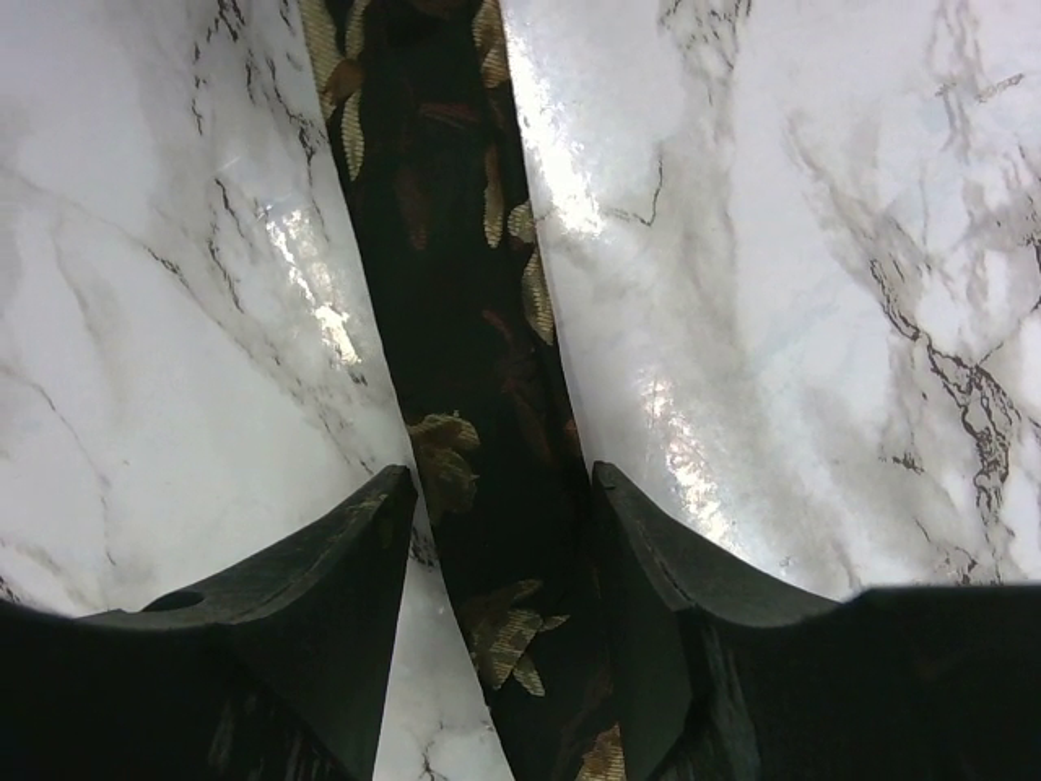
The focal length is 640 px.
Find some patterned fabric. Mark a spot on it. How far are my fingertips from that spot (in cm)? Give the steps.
Where the fingertips would meet: at (498, 478), depth ≈ 14.9 cm
Patterned fabric: at (410, 72), depth ≈ 13.5 cm
Forward = object depth - fingertip depth = 13.5 - 14.9 = -1.4 cm
Right of the fingertips ≈ -1.8 cm
Down from the fingertips ≈ -8.8 cm
Distance = √(forward² + right² + down²) = √((-1.4)² + (-1.8)² + (-8.8)²) = 9.1 cm
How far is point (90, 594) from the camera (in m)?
0.161
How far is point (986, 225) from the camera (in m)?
0.141
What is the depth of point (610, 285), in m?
0.145
